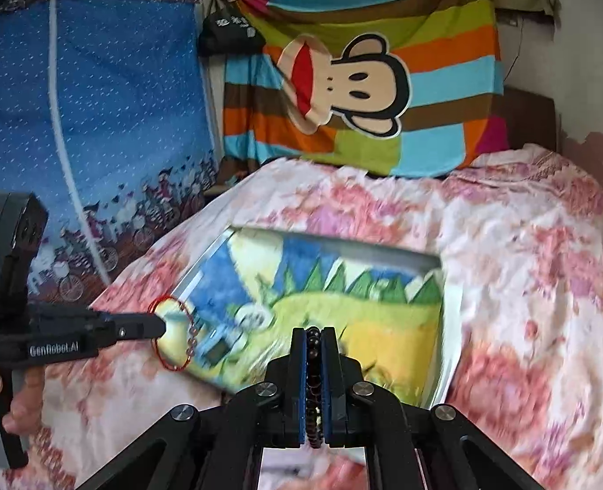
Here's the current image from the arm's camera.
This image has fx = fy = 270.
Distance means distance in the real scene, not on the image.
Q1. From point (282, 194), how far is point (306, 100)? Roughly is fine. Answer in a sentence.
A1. The vector from point (282, 194) to point (306, 100) has a length of 87 centimetres.

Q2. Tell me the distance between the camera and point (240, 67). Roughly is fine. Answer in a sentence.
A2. Point (240, 67) has a depth from the camera of 127 centimetres.

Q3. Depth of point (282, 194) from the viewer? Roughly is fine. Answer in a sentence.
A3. Relative to the camera, point (282, 194) sits at a depth of 61 centimetres.

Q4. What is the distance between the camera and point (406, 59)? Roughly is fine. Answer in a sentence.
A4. Seen from the camera, point (406, 59) lies at a depth of 111 centimetres.

